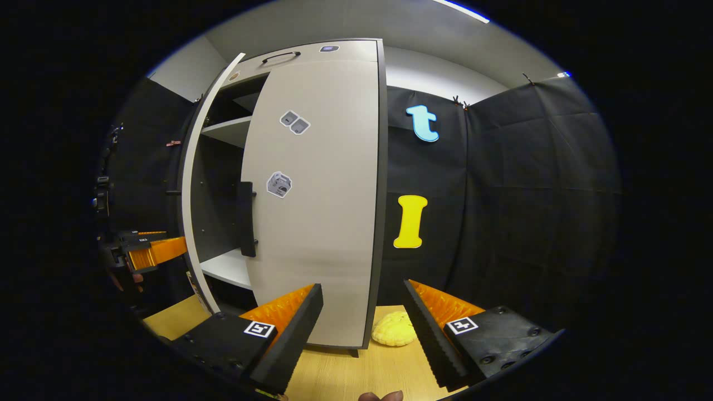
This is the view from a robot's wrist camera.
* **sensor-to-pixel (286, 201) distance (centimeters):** 26.7
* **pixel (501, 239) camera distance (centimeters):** 65.6
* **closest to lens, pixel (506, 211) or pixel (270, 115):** pixel (270, 115)
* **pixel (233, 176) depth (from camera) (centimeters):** 53.2
